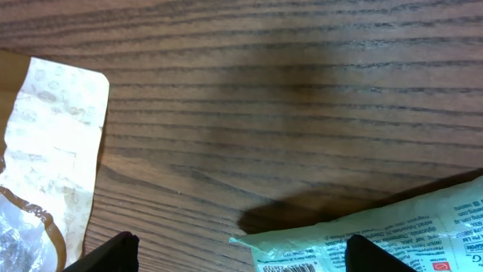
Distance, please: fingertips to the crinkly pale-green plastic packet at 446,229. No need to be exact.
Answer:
7 centimetres
